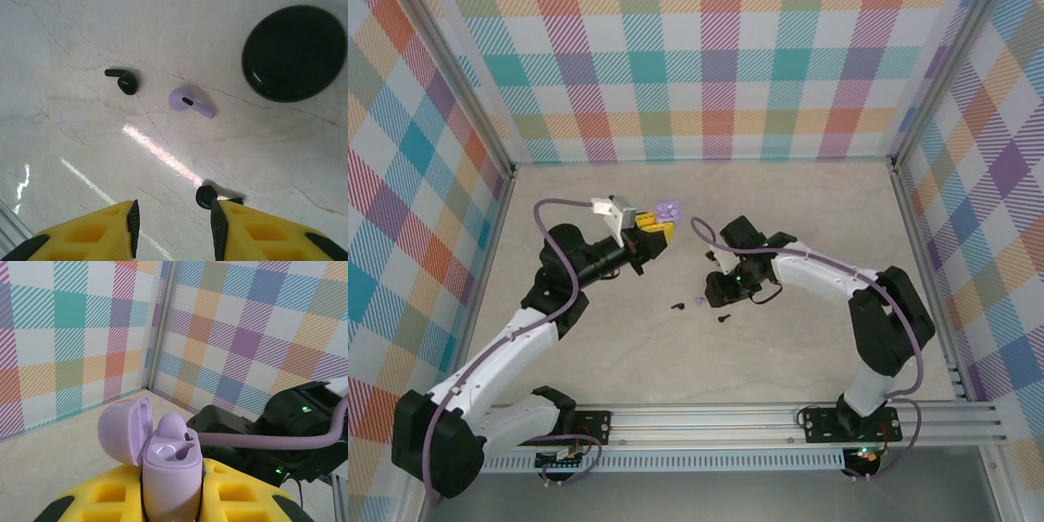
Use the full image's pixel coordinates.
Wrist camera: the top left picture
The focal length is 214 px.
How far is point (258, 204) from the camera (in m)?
0.14
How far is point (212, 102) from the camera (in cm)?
14.6
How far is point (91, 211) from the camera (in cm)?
21.1
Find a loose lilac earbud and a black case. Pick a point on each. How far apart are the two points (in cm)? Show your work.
Loose lilac earbud: pixel (191, 102), depth: about 13.8 cm
Black case: pixel (293, 52), depth: about 10.8 cm
Difference across the image: about 5.4 cm
Depth difference = 13.8 - 10.8 = 3.0 cm
Straight-line distance = sqrt(difference across the image^2 + depth difference^2) = sqrt(5.4^2 + 3.0^2) = 6.2 cm
